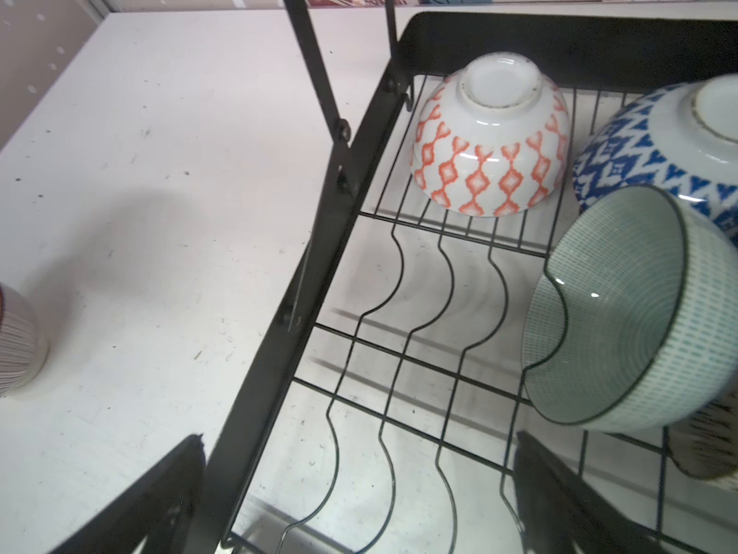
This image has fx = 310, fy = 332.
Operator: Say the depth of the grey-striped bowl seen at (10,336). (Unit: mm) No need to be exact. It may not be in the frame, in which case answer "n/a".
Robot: 231 mm
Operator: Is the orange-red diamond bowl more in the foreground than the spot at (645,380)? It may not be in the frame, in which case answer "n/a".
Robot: no
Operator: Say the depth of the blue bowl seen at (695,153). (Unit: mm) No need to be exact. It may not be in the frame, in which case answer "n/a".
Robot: 169 mm
